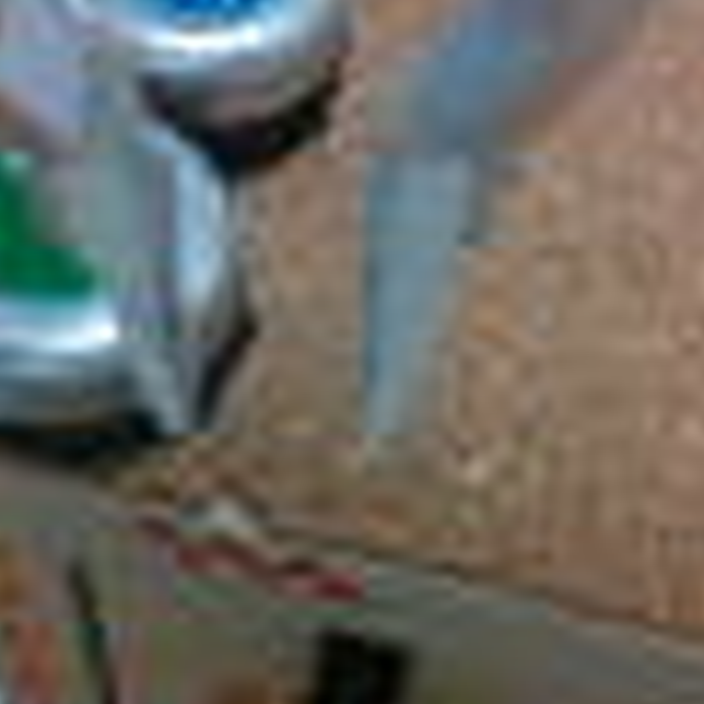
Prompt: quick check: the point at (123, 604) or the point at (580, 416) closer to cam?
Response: The point at (580, 416)

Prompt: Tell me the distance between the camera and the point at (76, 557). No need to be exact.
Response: 29 cm

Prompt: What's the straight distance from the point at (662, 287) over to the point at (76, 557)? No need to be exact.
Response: 15 cm

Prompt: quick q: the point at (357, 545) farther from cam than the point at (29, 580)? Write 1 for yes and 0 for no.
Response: 0

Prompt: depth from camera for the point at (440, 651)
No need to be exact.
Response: 28 cm

